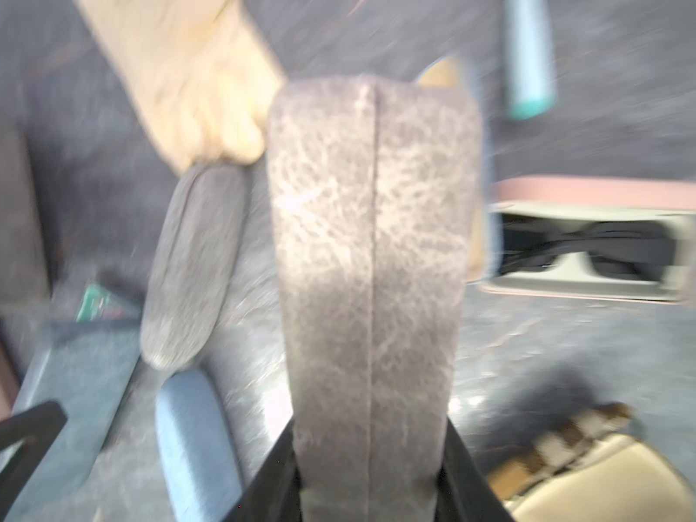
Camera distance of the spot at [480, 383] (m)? Roughly 0.258 metres
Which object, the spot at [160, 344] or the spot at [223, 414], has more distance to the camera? The spot at [223, 414]
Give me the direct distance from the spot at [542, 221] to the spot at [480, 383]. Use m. Roughly 0.142 metres
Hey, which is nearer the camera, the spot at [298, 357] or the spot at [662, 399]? The spot at [298, 357]
